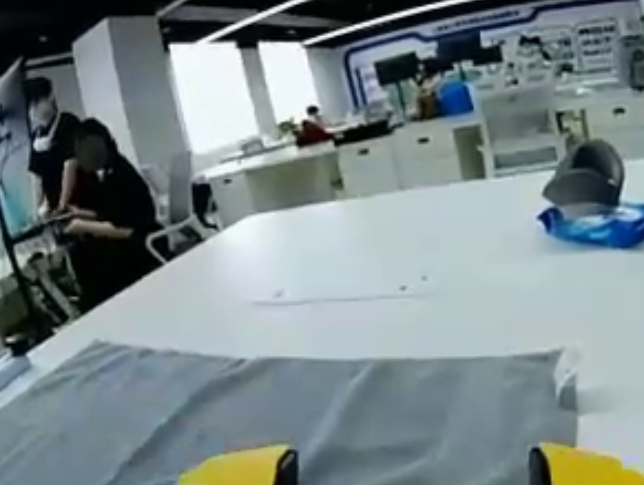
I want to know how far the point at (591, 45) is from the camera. 5202 millimeters or so.
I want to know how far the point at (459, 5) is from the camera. 5527 millimeters or so.
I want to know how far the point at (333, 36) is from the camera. 5906 millimeters or so.
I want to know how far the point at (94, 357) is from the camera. 652 millimeters or so.
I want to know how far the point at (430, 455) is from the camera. 300 millimeters or so.
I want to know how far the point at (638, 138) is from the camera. 2165 millimeters or so.
